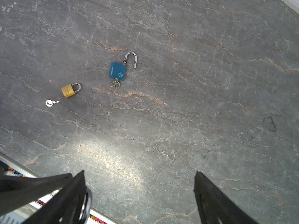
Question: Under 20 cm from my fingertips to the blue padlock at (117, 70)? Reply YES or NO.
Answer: NO.

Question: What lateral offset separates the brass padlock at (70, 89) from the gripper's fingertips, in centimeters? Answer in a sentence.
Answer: The left-right offset of the brass padlock at (70, 89) with respect to the end effector is 16.2 cm left.

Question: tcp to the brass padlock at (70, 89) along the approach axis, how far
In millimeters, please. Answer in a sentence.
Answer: Moving straight along its axis, the tool tip reaches the level of the brass padlock at (70, 89) after 224 mm.

